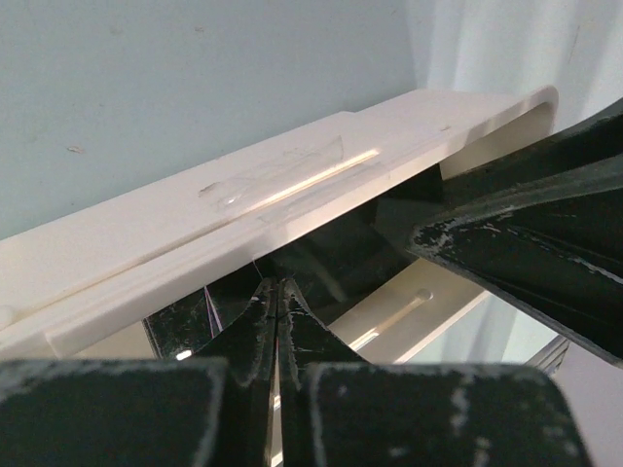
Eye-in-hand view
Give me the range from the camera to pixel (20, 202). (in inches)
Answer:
4.6
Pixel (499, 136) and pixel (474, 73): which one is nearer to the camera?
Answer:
pixel (499, 136)
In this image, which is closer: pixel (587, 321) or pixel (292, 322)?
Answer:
pixel (292, 322)
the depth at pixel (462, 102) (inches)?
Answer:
6.9
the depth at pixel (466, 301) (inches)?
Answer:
8.0
